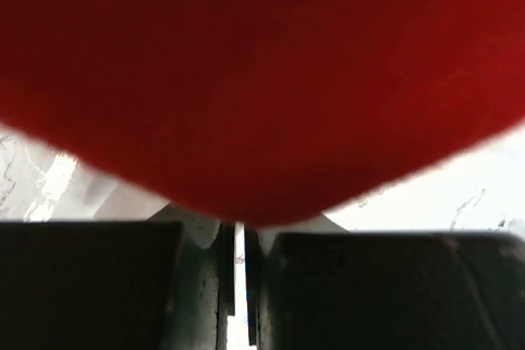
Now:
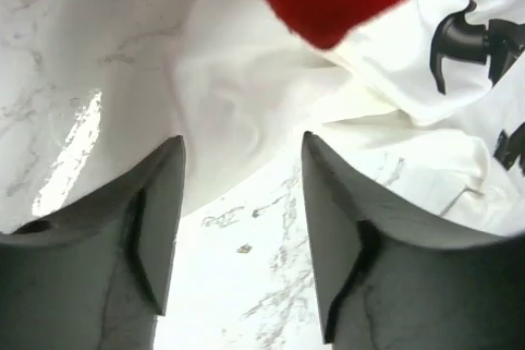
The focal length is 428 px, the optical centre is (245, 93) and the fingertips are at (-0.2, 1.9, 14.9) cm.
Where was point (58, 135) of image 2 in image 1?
[35, 161]
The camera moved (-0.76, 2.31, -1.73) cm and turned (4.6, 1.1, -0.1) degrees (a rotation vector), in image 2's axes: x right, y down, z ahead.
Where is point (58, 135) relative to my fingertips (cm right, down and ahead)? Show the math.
Same point in image 1: (35, 161)
Lens distortion: small
Without the rotation = (35, 161) rotated by (-4.6, -1.1, 0.1) degrees = (21, 197)
Shift in y = 197 - 135 = 62 px
Pixels from centre = 197 - 93 = 104 px
Depth = (focal length * move down - pixels from centre * move ahead) / shift = (428 * 2.31 - 104 * (-1.73)) / 62 = (988.68 - (-179.92)) / 62 = 1168.6 / 62 = 18.8 cm
Right of the camera = (x - centre x) * depth / focal length = (58 - 245) * 18.8 / 428 = -8.2 cm
Down from the camera = (y - centre y) * depth / focal length = (135 - 93) * 18.8 / 428 = 1.8 cm
Offset = (right, down, depth) - fingertips = (-8.2, 1.8, 18.8) - (-0.2, 1.9, 14.9) = (-8.0, -0.1, 3.9) cm
If I closed now, would that point be between the fingertips? no
